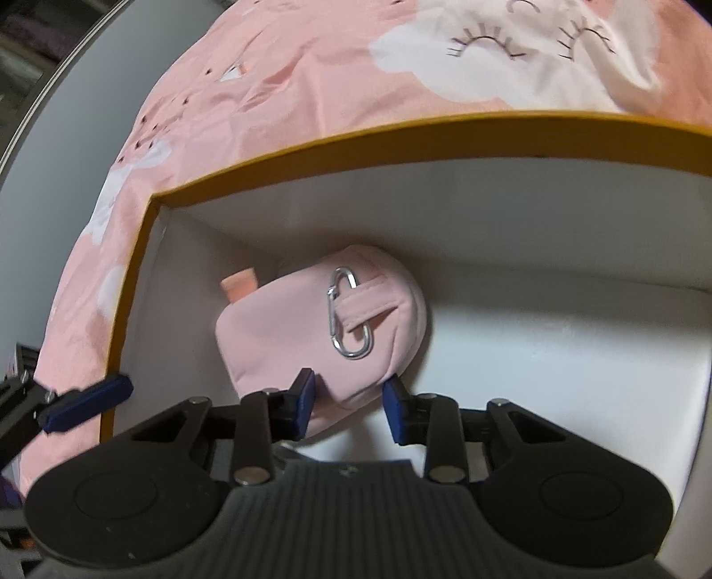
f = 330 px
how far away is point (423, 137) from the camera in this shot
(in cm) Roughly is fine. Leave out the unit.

8

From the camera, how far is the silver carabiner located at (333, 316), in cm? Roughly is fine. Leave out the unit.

14

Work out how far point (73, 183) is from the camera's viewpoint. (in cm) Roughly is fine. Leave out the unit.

92

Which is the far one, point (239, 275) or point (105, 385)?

point (239, 275)

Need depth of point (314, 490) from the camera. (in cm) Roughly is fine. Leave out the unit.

5

